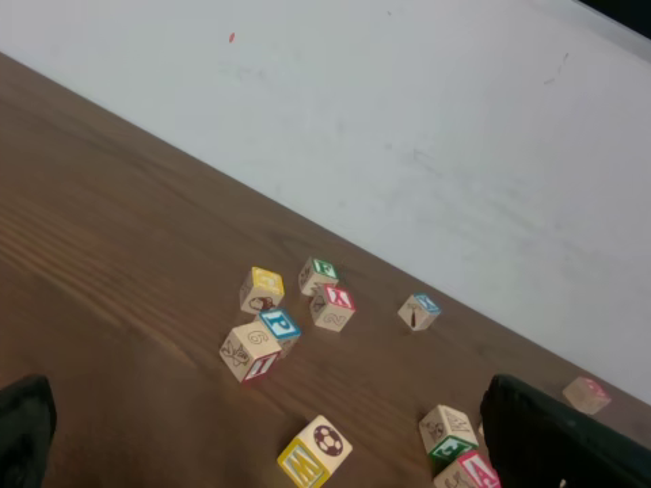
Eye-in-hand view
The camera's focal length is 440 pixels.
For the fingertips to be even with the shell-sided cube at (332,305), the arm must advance 27.7 cm.
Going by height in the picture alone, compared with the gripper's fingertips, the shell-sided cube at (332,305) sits higher.
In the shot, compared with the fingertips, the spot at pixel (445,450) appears lower.
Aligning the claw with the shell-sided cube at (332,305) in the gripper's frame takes 6.5 cm to the right and 16.2 cm down.
